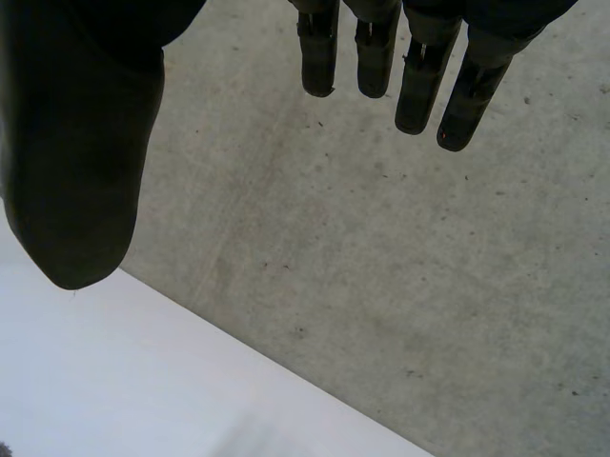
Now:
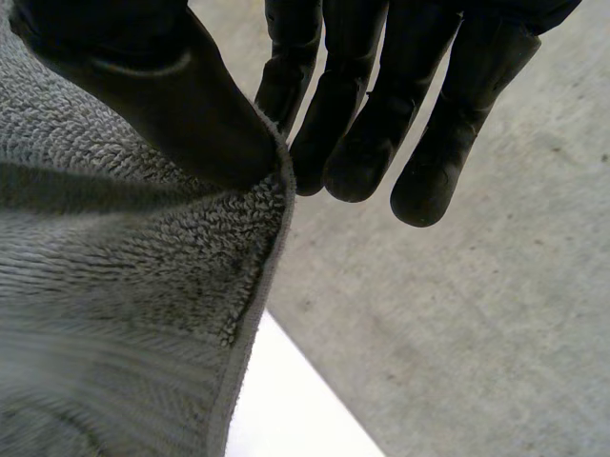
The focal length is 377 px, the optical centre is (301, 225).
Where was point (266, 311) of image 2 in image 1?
[257, 353]
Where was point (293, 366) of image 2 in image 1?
[310, 401]
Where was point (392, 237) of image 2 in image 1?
[364, 234]
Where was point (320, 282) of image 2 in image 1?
[307, 303]
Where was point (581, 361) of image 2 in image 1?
[574, 288]
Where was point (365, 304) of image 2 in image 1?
[360, 309]
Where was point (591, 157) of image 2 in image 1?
[516, 103]
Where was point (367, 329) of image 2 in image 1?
[371, 334]
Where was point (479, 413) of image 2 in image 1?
[505, 374]
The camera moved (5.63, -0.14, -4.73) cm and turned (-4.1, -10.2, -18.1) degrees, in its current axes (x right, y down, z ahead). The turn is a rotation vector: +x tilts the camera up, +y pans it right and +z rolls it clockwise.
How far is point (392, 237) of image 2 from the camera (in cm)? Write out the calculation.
Same point in image 1: (364, 234)
Lens distortion: small
Corrected for the turn = (364, 234) rotated by (4.1, 10.2, 18.1) degrees = (433, 238)
Shift in x = 433 − 392 = 41 px
Pixels from centre = 433 − 301 = 132 px
Depth = (focal length × move right − pixels from centre × move ahead) ÷ shift = (377 × 5.63 − 132 × (-4.73)) ÷ 41 = (2122.51 − (-624.36)) ÷ 41 = 2746.87 ÷ 41 = 67.0 cm
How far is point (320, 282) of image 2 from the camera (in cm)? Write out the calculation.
Same point in image 1: (307, 303)
Lens distortion: small
Corrected for the turn = (307, 303) rotated by (4.1, 10.2, 18.1) degrees = (353, 285)
Shift in x = 353 − 320 = 33 px
Pixels from centre = 353 − 301 = 52 px
Depth = (focal length × move right − pixels from centre × move ahead) ÷ shift = (377 × 5.63 − 52 × (-4.73)) ÷ 33 = (2122.51 − (-245.96)) ÷ 33 = 2368.47 ÷ 33 = 71.8 cm
